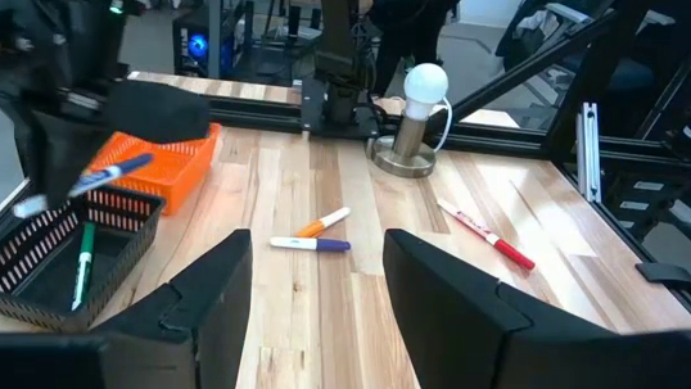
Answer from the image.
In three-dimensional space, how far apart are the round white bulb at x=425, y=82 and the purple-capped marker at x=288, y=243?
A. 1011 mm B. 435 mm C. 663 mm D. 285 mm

D.

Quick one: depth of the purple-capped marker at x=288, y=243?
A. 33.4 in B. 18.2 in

B.

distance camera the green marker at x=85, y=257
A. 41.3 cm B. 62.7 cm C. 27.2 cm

A.

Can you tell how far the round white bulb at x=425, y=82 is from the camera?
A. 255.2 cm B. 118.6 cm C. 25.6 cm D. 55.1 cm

D.

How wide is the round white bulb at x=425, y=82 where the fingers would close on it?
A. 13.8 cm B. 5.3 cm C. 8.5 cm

B.

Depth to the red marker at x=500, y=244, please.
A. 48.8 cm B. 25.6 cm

A.

